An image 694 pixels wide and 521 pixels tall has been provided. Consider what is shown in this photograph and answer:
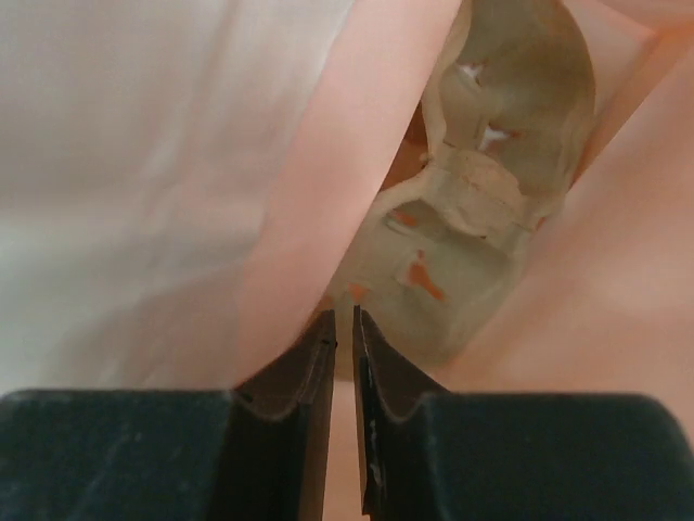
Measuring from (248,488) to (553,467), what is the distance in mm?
31

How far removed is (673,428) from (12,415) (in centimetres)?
5.1

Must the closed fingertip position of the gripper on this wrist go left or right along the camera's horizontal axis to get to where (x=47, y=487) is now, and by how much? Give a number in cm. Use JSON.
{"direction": "left", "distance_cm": 2.0}

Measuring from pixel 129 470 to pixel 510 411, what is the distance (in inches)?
1.12

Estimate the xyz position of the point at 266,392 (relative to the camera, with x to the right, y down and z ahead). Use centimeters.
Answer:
(-1.5, 2.3, 7.8)

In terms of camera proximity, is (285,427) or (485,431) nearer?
(485,431)

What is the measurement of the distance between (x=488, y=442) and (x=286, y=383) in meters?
0.058

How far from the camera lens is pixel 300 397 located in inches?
3.01

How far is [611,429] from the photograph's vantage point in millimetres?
32

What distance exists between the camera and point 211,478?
0.034 metres

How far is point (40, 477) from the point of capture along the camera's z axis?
0.030m

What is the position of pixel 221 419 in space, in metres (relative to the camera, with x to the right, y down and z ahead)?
(-0.011, 0.013, 0.036)

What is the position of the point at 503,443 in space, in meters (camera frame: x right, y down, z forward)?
(0.012, 0.013, 0.031)

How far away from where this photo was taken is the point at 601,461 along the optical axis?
3.0 cm

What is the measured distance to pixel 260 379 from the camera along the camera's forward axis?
3.42 inches

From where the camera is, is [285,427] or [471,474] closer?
[471,474]

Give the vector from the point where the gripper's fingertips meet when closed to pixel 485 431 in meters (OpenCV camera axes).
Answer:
(0.012, -0.007, -0.117)

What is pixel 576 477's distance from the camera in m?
0.030

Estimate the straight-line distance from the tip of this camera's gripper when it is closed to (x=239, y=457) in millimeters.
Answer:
109

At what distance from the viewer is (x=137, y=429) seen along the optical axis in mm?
32

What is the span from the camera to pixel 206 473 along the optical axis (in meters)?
0.033

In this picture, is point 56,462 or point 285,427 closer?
point 56,462
